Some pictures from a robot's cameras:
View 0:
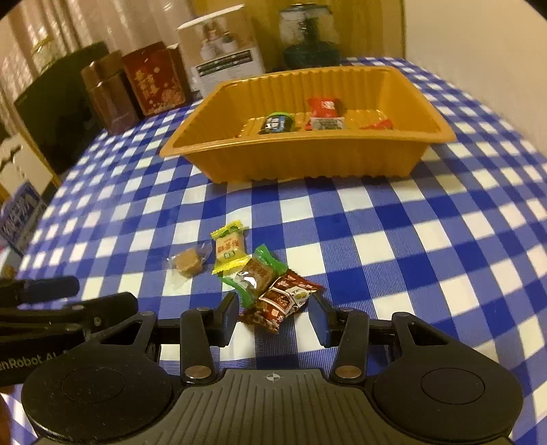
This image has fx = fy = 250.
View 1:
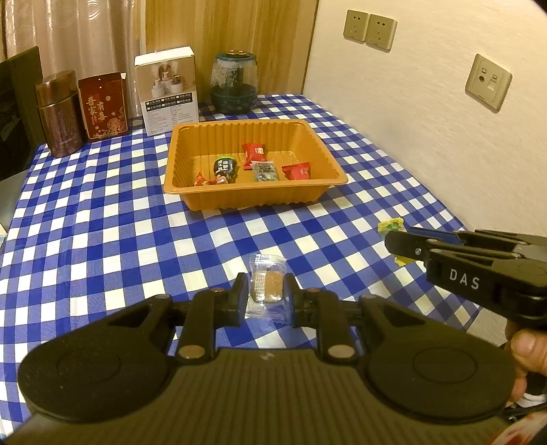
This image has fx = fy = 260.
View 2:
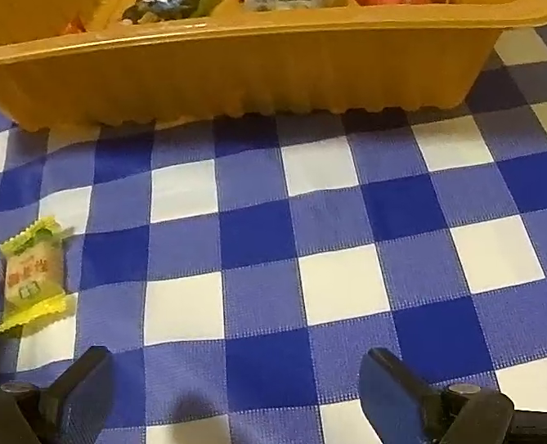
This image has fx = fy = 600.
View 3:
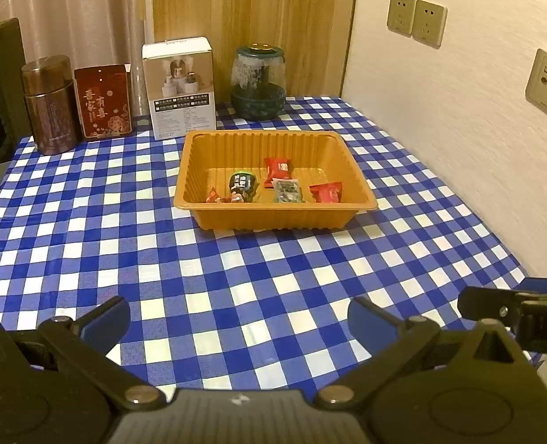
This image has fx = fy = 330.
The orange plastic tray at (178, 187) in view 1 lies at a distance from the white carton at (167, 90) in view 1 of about 12.0 in.
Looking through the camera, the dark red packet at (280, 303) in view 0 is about 6.4 in away.
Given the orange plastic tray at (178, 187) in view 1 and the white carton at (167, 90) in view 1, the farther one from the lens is the white carton.
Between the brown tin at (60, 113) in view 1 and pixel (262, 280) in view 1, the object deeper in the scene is the brown tin at (60, 113) in view 1.
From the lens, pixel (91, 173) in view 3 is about 21.2 in away.
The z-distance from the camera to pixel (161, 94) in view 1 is 19.1 in.
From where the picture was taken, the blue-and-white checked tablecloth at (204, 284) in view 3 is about 15.6 in away.
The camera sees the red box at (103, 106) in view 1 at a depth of 18.0 in.
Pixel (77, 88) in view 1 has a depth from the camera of 15.9 in.
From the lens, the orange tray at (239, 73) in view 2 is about 9.3 in away.
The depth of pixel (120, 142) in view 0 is 17.4 in.
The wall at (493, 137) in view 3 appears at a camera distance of 18.9 in.
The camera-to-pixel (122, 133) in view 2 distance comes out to 10.8 in.
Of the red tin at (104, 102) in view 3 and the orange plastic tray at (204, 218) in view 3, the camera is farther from the red tin.
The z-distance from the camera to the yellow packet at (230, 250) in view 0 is 8.1 in.
